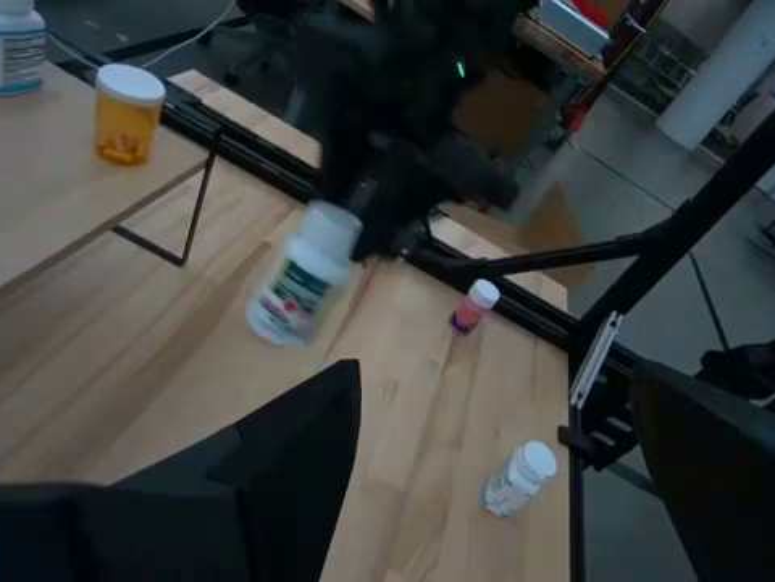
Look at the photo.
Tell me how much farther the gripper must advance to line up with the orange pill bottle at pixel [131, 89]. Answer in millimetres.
about 324mm

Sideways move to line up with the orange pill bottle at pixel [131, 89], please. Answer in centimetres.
left: 25.7cm

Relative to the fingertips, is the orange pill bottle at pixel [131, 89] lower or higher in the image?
higher

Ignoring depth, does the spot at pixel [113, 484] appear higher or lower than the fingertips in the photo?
lower

